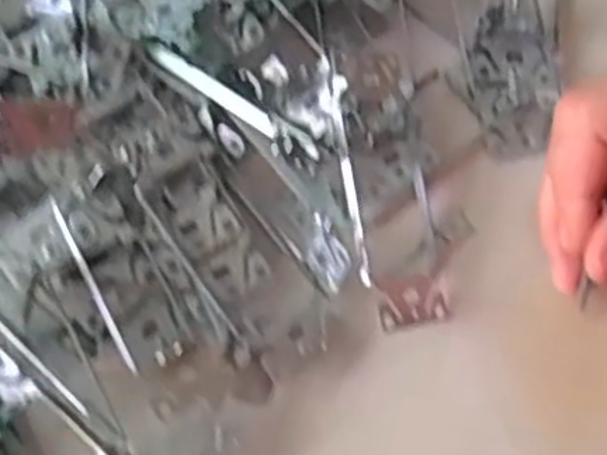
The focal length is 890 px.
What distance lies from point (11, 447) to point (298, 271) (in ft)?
0.387

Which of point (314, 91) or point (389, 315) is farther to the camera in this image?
point (314, 91)

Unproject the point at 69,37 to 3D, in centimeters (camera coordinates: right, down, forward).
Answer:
(-8.6, -7.1, 34.5)

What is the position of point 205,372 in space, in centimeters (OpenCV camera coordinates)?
(-3.4, 5.1, 32.2)

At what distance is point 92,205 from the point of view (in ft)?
1.102

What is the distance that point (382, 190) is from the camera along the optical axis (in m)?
0.352

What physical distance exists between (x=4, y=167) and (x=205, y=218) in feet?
0.245

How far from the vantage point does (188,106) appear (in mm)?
347

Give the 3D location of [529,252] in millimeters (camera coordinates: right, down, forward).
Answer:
(89, 10, 345)

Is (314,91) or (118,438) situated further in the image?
(314,91)

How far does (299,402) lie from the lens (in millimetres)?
327

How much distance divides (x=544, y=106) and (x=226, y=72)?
0.131m

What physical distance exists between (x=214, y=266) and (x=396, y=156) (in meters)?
0.083

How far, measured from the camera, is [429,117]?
360mm

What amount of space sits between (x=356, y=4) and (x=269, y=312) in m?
0.129

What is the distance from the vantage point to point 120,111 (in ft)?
1.169

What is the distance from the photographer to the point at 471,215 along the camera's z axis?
0.351 meters

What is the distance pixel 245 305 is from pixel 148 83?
9.3 cm

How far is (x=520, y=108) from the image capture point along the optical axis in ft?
1.161

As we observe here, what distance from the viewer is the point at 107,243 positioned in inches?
13.07
